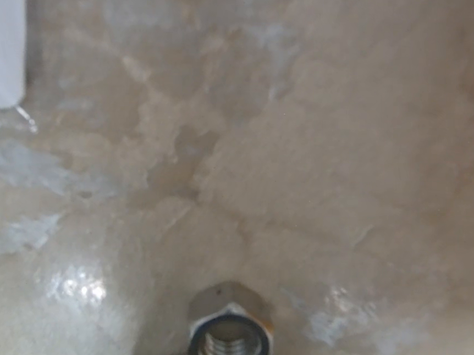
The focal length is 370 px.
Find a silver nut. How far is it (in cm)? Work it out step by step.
Pixel: (230, 321)
Edges: (190, 331), (272, 330)
Size in pixels = √((272 − 190)² + (331 − 330)²) = 82 px
Real size ≈ 1.9 cm
Distance = focal length × real size ÷ size in pixels = 370 × 1.9 ÷ 82 = 8.6 cm
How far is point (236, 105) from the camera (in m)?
0.07
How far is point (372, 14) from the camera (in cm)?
6.9
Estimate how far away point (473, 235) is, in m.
0.08
